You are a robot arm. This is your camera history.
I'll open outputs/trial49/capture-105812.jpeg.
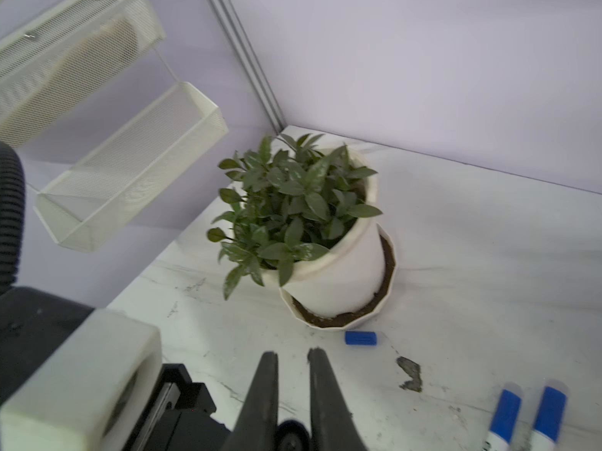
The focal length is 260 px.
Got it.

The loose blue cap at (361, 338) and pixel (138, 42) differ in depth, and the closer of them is the loose blue cap at (361, 338).
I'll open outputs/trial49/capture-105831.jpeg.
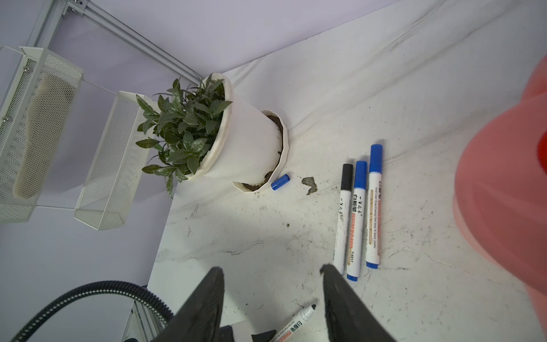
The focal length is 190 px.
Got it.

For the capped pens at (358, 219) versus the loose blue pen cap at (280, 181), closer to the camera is the capped pens.
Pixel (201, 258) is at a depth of 46.3 cm.
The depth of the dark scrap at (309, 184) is 30.8 cm.
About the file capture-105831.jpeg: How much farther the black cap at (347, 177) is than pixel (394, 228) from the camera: 4.0 cm.
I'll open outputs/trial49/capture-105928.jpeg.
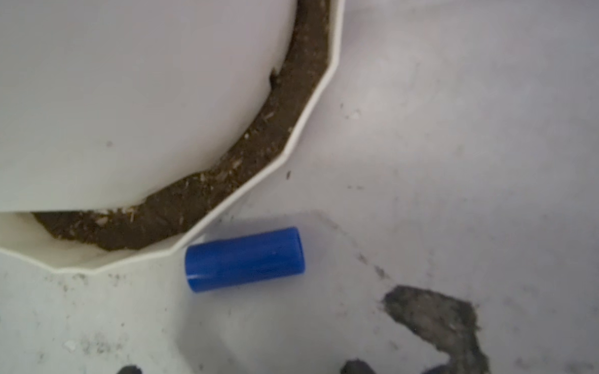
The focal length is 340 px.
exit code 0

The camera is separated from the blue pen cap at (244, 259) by 9.7 cm.
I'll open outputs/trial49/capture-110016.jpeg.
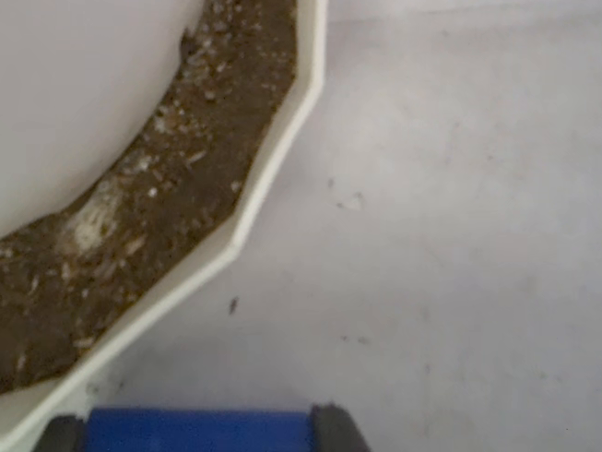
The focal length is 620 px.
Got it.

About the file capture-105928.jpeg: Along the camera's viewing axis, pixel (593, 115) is 10.4 cm out.
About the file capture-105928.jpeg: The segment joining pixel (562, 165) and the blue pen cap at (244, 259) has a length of 8.8 cm.
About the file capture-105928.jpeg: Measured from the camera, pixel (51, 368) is 11.0 cm away.
